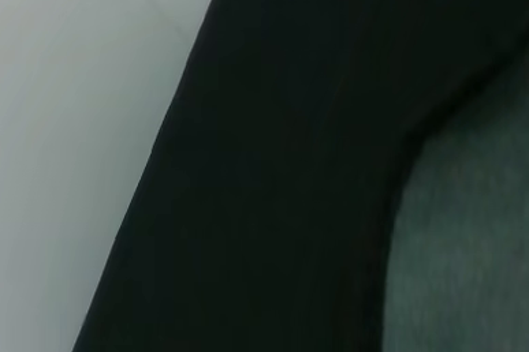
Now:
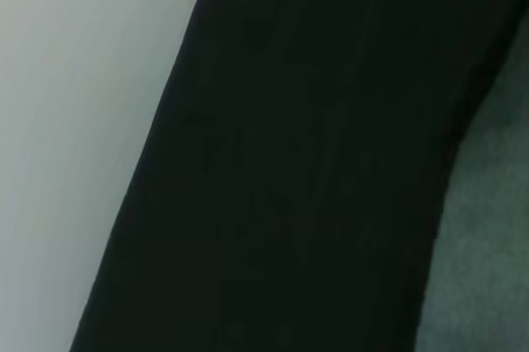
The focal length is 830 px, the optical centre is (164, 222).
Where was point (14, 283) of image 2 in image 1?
[23, 292]
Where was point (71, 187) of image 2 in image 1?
[78, 207]
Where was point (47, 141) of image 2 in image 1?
[57, 164]
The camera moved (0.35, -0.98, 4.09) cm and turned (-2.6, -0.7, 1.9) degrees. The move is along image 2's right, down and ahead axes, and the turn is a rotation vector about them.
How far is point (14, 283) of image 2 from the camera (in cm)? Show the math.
Match in image 1: (23, 292)
Lens distortion: small
Corrected for the turn = (23, 292) rotated by (2.6, 0.7, -1.9) degrees = (36, 259)
Parallax in y = 259 − 283 = -24 px
Pixels from centre = 259 − 222 = 37 px
Depth = (focal length × move down − pixels from centre × move ahead) ÷ parallax = (830 × (-0.98) − 37 × 4.09) ÷ (-24) = (-813.4 − 151.33) ÷ (-24) = -964.73 ÷ (-24) = 40.2 cm
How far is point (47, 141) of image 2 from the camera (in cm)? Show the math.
Match in image 1: (57, 164)
Lens distortion: small
Corrected for the turn = (57, 164) rotated by (2.6, 0.7, -1.9) degrees = (64, 130)
Parallax in x = 64 − 47 = 17 px
Pixels from centre = 64 − 164 = -100 px
Depth = (focal length × move right − pixels from centre × move ahead) ÷ parallax = (830 × 0.35 − (-100) × 4.09) ÷ 17 = (290.5 − (-409)) ÷ 17 = 699.5 ÷ 17 = 41.1 cm
